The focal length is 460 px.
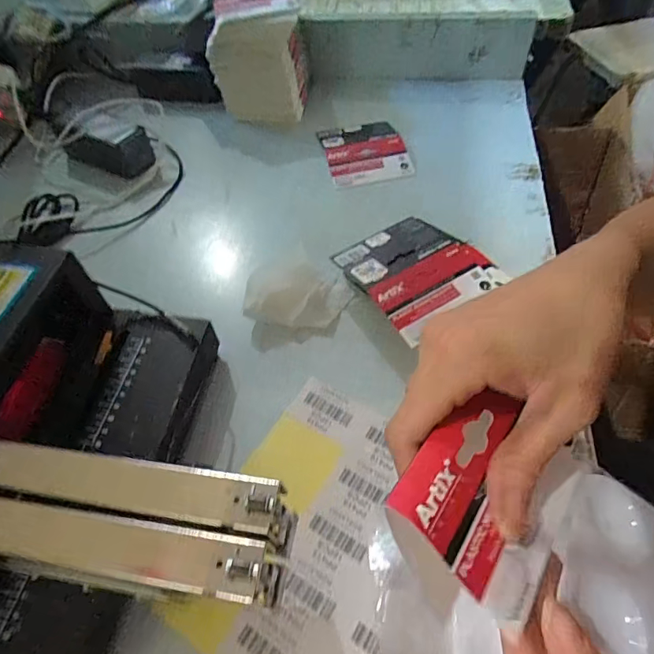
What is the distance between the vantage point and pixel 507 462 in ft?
0.570

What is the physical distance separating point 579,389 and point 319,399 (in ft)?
0.795

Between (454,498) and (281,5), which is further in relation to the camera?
(281,5)

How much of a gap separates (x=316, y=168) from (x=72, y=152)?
0.324 meters

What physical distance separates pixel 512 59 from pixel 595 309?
0.627 meters

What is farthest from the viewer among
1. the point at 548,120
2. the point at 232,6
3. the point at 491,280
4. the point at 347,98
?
the point at 548,120

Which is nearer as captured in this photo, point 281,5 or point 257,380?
point 257,380

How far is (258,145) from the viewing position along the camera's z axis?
24.19 inches

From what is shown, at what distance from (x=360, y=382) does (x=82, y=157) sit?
0.484 m

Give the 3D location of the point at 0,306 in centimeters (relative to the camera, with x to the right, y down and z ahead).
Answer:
(-22.6, -1.4, 31.8)

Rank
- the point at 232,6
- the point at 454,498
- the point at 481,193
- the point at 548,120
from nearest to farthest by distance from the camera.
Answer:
1. the point at 454,498
2. the point at 481,193
3. the point at 232,6
4. the point at 548,120

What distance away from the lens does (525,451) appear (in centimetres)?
17.3

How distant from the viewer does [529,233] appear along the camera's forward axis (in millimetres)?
493

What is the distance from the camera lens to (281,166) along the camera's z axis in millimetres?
588

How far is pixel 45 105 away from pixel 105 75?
10.8 cm

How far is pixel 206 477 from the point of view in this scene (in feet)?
0.790

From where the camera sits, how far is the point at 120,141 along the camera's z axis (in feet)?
1.859

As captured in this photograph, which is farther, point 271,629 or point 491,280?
point 491,280

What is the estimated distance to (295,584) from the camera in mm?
308

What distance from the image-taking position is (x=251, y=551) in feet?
0.709

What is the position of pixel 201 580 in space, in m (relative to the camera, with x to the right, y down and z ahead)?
(-0.058, 0.116, 0.211)

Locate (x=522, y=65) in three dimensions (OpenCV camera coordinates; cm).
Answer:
(28.1, -37.7, 66.3)

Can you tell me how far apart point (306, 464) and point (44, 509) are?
0.175 metres
